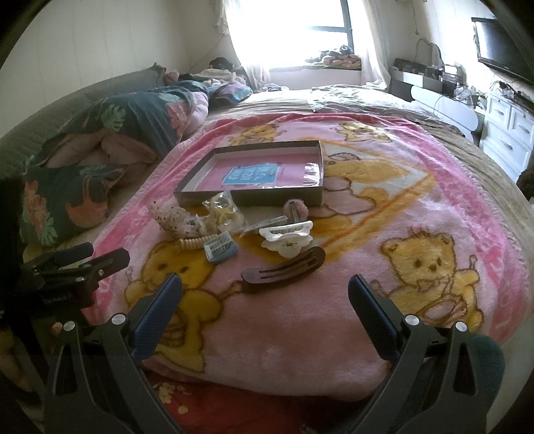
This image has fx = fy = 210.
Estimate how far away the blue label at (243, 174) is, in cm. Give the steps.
Actual size ≈ 12.3 cm
Edge pixels: (225, 176), (277, 172)
Size in the image = sqrt((277 - 225)^2 + (176 - 172)^2) = 52 px
Distance from the camera = focal length * actual size / size in the image = 210 * 12.3 / 52 = 49.7 cm
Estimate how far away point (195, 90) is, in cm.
102.9
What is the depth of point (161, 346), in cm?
21.5
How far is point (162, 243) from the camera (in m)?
0.336
